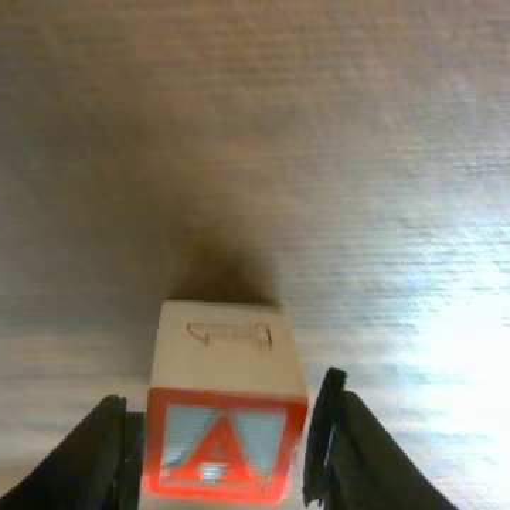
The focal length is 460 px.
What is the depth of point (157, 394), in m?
0.078
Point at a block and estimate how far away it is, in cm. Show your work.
Pixel: (227, 395)
Edge pixels: (149, 398), (306, 407)
Size in pixels = sqrt((306 - 149)^2 + (407 - 398)^2) = 157 px
True size ≈ 2.7 cm
Distance from the camera = focal length * true size / size in pixels = 460 * 2.7 / 157 = 7.9 cm
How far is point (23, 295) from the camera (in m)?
0.112
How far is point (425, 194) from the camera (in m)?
0.099
